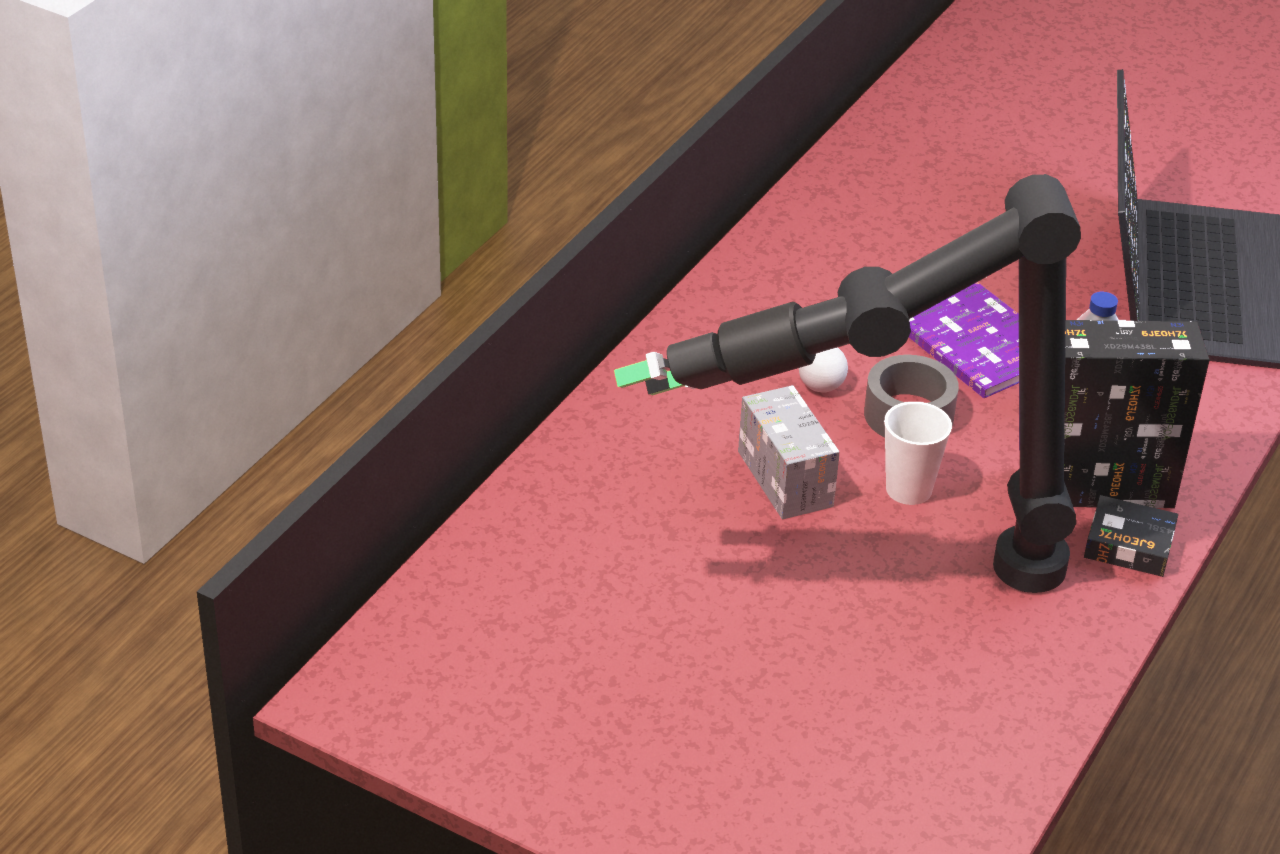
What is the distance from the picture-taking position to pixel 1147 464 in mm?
2574

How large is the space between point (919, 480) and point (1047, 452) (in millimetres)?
214

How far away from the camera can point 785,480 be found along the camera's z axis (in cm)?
254.6

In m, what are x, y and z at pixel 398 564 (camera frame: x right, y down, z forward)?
(-0.260, 0.148, 2.558)

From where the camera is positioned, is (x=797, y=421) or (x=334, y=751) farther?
(x=797, y=421)

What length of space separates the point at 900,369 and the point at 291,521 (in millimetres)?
773

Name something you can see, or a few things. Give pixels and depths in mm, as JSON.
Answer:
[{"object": "box", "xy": [788, 452], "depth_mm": 2544}]

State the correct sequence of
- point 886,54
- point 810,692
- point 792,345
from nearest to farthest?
point 792,345, point 810,692, point 886,54

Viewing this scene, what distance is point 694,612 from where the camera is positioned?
2467 millimetres

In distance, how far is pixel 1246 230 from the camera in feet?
9.885

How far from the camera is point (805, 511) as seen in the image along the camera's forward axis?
258.7 cm

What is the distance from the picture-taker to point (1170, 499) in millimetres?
2607

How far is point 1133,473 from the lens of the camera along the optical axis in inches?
101.65

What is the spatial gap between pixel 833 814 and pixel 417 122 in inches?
81.53

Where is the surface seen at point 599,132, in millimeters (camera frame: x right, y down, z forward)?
(-81, -592, 4783)

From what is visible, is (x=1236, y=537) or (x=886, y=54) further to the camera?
(x=1236, y=537)

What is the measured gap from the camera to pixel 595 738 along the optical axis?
2.327m

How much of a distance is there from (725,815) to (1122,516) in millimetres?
599
